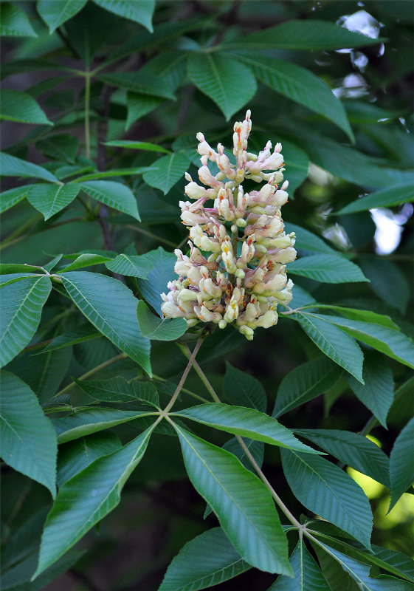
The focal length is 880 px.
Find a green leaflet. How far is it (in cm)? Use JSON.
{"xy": [91, 504], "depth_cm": 49.1}
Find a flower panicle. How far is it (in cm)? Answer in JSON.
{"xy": [234, 241], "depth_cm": 58.9}
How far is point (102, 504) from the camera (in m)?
0.49
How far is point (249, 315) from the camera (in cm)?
58.6
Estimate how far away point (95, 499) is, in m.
0.49
